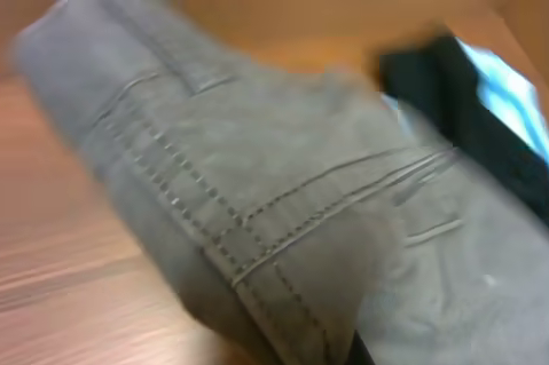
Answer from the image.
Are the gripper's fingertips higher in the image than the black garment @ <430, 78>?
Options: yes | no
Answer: no
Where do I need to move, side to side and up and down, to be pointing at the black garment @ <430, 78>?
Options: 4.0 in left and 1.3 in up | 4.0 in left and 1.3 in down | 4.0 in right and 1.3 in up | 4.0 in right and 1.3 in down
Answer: 4.0 in right and 1.3 in up
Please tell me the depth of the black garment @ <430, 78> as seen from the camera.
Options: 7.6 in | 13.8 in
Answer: 13.8 in
